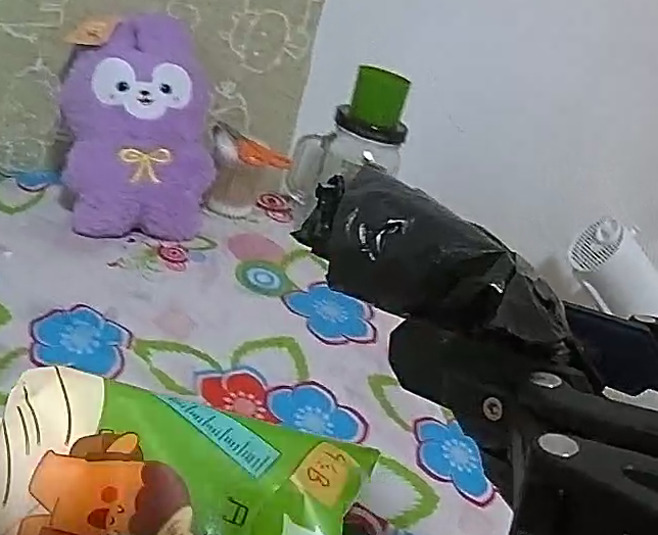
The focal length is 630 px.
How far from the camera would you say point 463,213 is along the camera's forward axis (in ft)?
2.827

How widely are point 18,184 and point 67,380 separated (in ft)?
1.846

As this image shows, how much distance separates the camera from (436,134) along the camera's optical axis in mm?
780

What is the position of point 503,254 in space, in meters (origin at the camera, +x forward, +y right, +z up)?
(0.148, 0.042, 0.004)

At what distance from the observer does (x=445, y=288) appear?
15.0 cm

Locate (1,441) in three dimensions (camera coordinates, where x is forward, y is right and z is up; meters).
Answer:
(0.095, -0.056, -0.030)

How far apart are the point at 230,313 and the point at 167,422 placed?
1.302 ft

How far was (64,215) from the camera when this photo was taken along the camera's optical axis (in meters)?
0.560

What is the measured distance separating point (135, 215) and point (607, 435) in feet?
1.629

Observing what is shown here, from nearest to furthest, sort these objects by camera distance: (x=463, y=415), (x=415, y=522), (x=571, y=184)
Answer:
(x=463, y=415) → (x=415, y=522) → (x=571, y=184)

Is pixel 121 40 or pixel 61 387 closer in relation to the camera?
pixel 61 387

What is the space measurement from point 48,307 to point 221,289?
149mm

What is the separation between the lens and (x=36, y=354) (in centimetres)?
39.0

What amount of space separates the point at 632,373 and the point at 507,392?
0.056 meters

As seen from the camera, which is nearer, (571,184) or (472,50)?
(472,50)

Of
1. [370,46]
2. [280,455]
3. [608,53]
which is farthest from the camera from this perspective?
[608,53]

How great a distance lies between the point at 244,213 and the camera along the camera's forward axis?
0.662m

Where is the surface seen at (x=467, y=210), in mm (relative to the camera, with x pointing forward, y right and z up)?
(860, 195, 81)

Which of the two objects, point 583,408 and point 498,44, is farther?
point 498,44

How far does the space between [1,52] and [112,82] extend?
0.142m

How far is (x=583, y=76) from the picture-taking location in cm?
80.0

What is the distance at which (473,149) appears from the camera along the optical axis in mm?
810

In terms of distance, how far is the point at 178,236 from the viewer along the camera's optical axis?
22.42 inches
